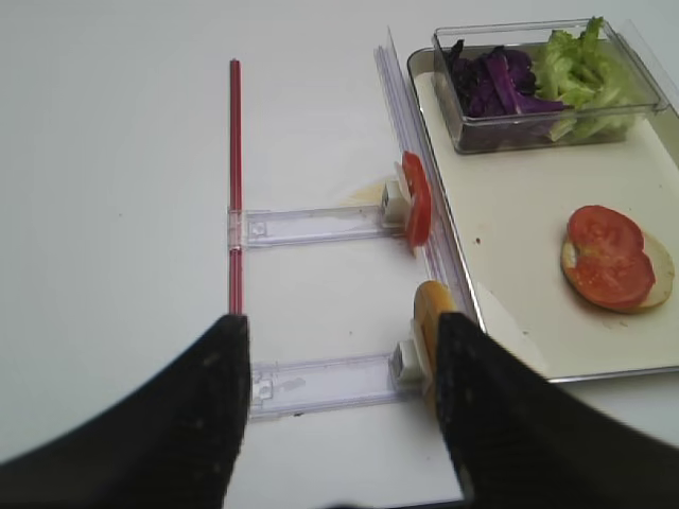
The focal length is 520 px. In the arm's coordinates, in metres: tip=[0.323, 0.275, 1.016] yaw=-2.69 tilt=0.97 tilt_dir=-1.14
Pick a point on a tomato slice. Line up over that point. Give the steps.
Tomato slice: at (613, 276)
Where the gripper would land: (325, 499)
Offset right in the image ≈ 0.224 m
Offset up in the image ≈ 0.153 m
Image right, in the arm's axes = (cos(yaw), sin(yaw)) = (cos(-2.69), sin(-2.69)) = (-0.900, -0.436)
Image up, in the arm's axes = (-sin(yaw), cos(yaw)) = (0.436, -0.900)
Move = offset right × image right + offset up × image up = 0.224 × (-0.900, -0.436) + 0.153 × (0.436, -0.900) = (-0.135, -0.235) m
New position = tip + move = (0.323, 0.275) + (-0.135, -0.235) = (0.188, 0.040) m
Distance to move = √((-0.135)² + (-0.235)²) = 0.271 m
Already lined up (within 0.02 m)? 0.271 ≥ 0.02, so no
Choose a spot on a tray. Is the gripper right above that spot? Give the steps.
Tray: at (512, 200)
Where the gripper would land: (325, 499)
Offset right in the image ≈ 0.169 m
Offset up in the image ≈ 0.244 m
Image right, in the arm's axes = (cos(yaw), sin(yaw)) = (cos(-2.69), sin(-2.69)) = (-0.900, -0.436)
Image up, in the arm's axes = (-sin(yaw), cos(yaw)) = (0.436, -0.900)
Move = offset right × image right + offset up × image up = 0.169 × (-0.900, -0.436) + 0.244 × (0.436, -0.900) = (-0.046, -0.293) m
New position = tip + move = (0.323, 0.275) + (-0.046, -0.293) = (0.277, -0.018) m
Distance to move = √((-0.046)² + (-0.293)²) = 0.297 m
Lined up (within 0.02 m)? 0.297 ≥ 0.02, so no
